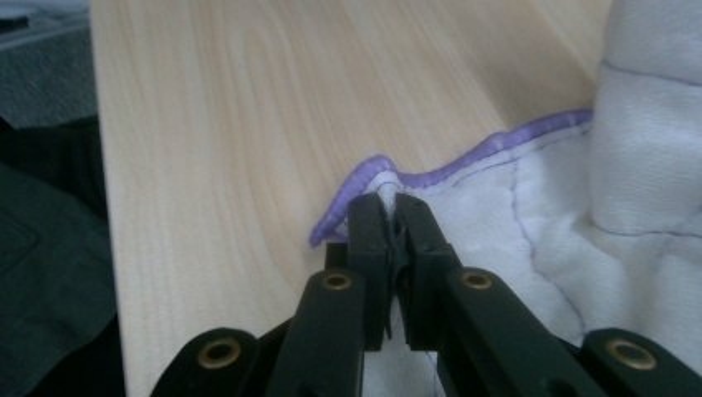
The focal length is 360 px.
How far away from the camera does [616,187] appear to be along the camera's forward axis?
0.320 feet

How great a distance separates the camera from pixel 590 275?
0.098 metres

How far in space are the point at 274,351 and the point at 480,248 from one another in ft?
0.220

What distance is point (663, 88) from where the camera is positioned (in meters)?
0.104

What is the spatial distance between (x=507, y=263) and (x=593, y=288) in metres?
0.023

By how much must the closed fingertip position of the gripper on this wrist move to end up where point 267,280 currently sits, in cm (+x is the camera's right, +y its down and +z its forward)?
(-3.6, 1.8, 0.6)

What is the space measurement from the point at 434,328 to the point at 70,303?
0.207 m

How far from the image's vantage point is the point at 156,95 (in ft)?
0.484

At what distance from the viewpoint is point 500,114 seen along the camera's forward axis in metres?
0.143

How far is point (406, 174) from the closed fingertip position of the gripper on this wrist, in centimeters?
2.2

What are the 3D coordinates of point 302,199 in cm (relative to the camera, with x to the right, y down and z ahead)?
(-1.7, 0.0, 13.0)

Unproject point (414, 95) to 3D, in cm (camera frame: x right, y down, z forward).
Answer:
(2.7, -4.3, 14.7)

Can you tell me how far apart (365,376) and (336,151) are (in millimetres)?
79

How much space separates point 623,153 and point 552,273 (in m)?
0.047

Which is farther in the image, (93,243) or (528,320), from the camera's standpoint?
(93,243)

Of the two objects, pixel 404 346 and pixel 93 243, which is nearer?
pixel 404 346

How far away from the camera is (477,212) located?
0.359ft

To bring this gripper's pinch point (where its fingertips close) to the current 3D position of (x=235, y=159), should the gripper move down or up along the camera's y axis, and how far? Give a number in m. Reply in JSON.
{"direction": "up", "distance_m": 0.023}

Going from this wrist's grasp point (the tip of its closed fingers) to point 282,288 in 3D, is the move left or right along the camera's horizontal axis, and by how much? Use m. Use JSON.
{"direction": "left", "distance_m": 0.031}

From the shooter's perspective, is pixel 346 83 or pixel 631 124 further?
pixel 346 83

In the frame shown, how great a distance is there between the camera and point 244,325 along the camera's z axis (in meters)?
0.113

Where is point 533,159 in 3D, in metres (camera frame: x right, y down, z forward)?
(0.061, -0.013, 0.119)

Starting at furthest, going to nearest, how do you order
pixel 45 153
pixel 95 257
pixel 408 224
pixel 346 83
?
pixel 45 153, pixel 95 257, pixel 346 83, pixel 408 224

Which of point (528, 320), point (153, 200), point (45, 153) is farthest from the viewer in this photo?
point (45, 153)

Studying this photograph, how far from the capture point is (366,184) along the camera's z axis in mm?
109

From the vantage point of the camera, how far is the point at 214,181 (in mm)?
132

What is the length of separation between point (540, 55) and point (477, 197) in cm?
8.7
